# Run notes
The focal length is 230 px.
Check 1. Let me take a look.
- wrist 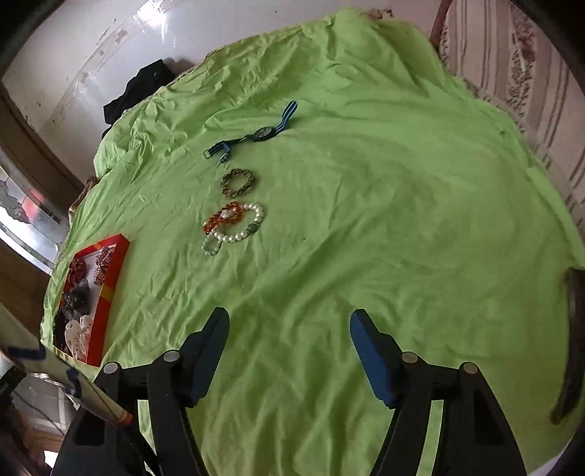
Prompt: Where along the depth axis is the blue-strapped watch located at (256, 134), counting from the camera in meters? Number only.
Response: 0.401

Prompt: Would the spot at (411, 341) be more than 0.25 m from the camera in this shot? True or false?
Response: false

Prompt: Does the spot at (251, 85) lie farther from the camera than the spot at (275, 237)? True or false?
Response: true

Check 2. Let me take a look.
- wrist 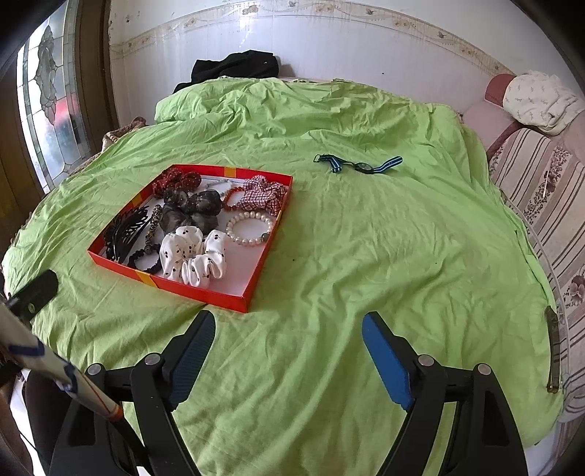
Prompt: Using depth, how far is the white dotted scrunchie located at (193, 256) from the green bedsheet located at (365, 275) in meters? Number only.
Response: 0.212

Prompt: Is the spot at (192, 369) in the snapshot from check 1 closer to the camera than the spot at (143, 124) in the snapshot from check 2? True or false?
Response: true

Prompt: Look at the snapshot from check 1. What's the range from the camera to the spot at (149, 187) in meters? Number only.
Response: 0.452

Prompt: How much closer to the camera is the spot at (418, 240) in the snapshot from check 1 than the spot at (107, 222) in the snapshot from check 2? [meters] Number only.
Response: 0.118

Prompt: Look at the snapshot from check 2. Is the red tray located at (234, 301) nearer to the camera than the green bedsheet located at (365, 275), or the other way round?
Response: red tray

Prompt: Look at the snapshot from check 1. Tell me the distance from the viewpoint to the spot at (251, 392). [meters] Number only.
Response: 0.175

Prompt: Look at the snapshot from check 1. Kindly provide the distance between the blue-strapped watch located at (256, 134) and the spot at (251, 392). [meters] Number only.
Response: 0.428

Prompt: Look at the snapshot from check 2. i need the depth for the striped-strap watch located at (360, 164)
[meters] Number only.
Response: 0.501

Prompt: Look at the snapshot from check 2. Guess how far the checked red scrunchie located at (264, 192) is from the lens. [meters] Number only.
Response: 0.330

